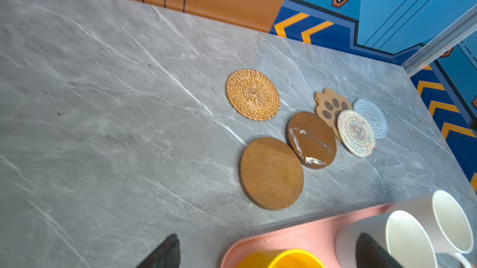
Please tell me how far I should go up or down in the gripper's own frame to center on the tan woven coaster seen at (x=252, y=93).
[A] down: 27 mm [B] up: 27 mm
[A]

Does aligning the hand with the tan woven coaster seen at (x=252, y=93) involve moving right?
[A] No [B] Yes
[A]

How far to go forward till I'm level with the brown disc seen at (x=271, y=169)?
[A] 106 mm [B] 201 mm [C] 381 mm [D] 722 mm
[B]

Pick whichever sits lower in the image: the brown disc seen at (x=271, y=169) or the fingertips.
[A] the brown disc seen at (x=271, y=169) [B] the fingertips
[B]

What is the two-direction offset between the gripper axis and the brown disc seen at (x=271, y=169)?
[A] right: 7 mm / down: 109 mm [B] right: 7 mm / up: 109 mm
[A]

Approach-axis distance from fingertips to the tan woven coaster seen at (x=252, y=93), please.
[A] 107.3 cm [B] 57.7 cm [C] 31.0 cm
[C]

